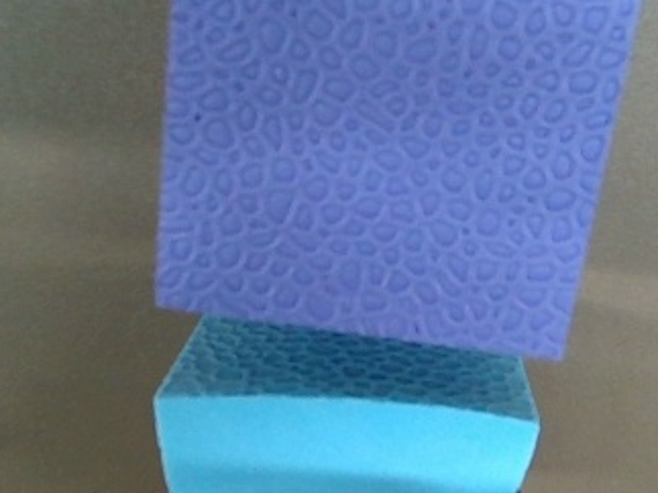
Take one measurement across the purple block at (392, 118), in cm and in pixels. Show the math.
True size: about 5.7 cm
Edge pixels: (167, 89), (607, 147)
Apparent size = sqrt((607 - 167)^2 + (147 - 89)^2) = 444 px
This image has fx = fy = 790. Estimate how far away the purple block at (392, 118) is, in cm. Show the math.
Distance from the camera = focal length * true size / apparent size = 790 * 5.7 / 444 = 10.1 cm
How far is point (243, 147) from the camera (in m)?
0.104
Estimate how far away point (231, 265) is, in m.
0.109
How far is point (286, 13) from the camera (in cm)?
9.8
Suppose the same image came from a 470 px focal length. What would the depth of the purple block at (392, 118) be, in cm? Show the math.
Distance from the camera = focal length * true size / apparent size = 470 * 5.7 / 444 = 6.0 cm
